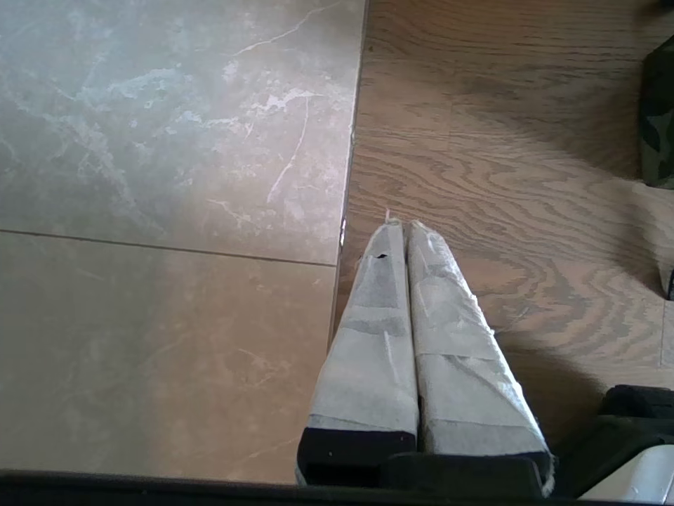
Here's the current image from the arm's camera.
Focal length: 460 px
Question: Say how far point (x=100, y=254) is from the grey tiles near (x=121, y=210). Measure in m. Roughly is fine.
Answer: Approximately 0.07 m.

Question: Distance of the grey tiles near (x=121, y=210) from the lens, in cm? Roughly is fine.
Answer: Roughly 62 cm.

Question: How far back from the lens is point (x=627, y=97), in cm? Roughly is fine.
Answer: Maybe 59 cm.

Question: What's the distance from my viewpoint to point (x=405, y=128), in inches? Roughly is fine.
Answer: 24 in, roughly.

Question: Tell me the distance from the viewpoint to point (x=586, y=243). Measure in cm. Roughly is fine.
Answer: Depth: 58 cm.

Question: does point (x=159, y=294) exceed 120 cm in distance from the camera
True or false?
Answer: false

